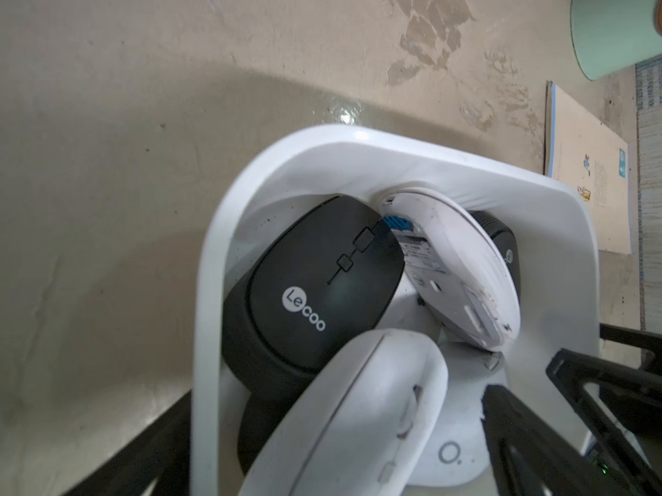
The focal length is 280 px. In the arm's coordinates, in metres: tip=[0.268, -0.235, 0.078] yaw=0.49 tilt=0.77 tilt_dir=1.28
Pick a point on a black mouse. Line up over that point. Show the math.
Black mouse: pixel (315, 293)
Where the gripper would land: (291, 350)
Gap right in the picture ≈ -0.005 m, after correcting for the viewing angle (in raw pixels, the point is right of the landing spot)
Gap up in the picture ≈ 0.032 m
Picture right, in the arm's axes = (cos(yaw), sin(yaw)) = (cos(0.49), sin(0.49)) = (0.882, 0.471)
Picture up, in the arm's axes = (-sin(yaw), cos(yaw)) = (-0.471, 0.882)
Move = gap right × picture right + gap up × picture up = -0.005 × (0.882, 0.471) + 0.032 × (-0.471, 0.882) = (-0.019, 0.026) m
Target = tip + move = (0.268, -0.235) + (-0.019, 0.026) = (0.249, -0.209) m
Length of the move = √((-0.019)² + 0.026²) = 0.032 m
Lined up already (within 0.02 m)? 0.032 ≥ 0.02, so no
